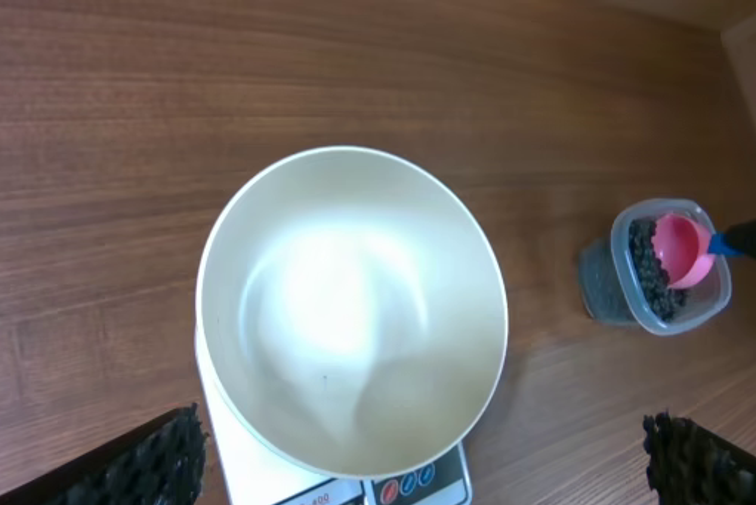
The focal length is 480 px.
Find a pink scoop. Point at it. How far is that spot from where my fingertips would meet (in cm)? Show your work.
Where the fingertips would meet: pixel (432, 438), depth: about 9.5 cm
Pink scoop: pixel (681, 237), depth: about 47.5 cm
Ahead = object depth - fingertip depth = 47.5 - 9.5 = 38.0 cm
Right of the fingertips: about 24.3 cm
Down from the fingertips: about -6.4 cm
Distance = sqrt(ahead^2 + right^2 + down^2) = sqrt(38.0^2 + 24.3^2 + (-6.4)^2) = 45.6 cm
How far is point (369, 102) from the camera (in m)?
0.396
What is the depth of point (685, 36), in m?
0.730
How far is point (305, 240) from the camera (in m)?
0.290
